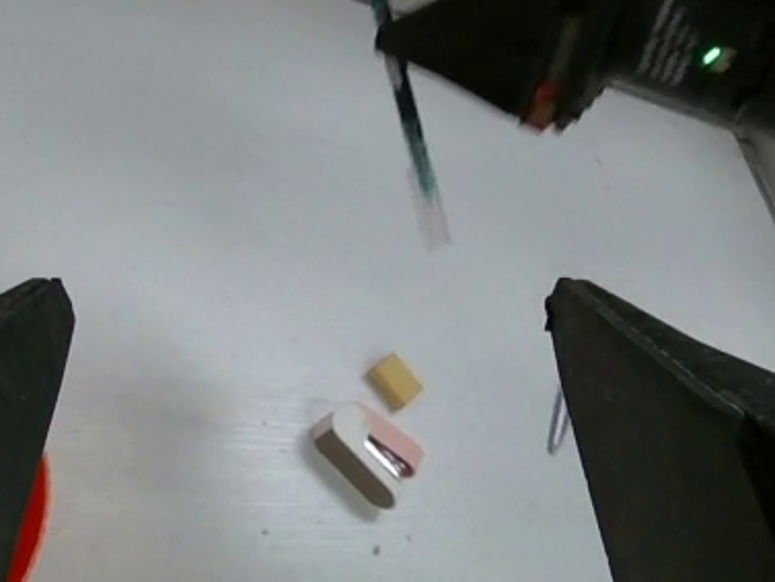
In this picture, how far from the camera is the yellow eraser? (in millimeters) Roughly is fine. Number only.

524

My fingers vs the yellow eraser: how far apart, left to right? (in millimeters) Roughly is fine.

right by 39

